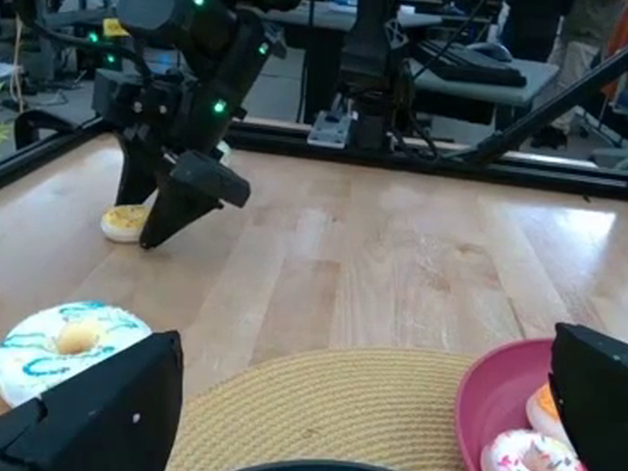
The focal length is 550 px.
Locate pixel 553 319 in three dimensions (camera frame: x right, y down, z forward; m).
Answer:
(0.191, 0.067, 0.439)

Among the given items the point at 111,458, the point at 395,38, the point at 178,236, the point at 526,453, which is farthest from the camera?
the point at 395,38

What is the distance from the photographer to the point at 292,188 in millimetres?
642

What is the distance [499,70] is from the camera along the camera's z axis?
3.341 ft

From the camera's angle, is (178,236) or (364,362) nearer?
(364,362)

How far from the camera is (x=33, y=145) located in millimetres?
638

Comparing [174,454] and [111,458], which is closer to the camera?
[111,458]

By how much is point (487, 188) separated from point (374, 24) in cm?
24.8

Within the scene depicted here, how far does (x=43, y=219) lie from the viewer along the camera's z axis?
50.9cm

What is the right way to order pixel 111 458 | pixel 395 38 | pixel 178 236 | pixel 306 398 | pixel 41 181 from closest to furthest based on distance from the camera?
pixel 111 458
pixel 306 398
pixel 178 236
pixel 41 181
pixel 395 38

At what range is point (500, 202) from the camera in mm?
671

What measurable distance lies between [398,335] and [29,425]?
0.35 m

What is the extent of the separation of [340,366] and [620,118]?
11.888 feet

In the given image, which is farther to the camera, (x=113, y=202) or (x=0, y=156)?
(x=0, y=156)

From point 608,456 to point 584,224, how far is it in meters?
0.61

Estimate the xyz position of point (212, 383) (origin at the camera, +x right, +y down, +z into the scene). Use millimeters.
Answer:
(-62, 90, 336)

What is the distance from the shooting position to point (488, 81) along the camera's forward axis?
1.01m

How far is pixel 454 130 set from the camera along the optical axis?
1034mm

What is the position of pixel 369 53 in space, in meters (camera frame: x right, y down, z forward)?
(0.067, -0.220, 0.672)

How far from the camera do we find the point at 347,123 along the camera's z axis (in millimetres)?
799

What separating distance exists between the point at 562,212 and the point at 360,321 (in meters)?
0.38

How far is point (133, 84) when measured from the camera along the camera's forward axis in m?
0.43

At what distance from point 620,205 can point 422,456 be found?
0.56 m
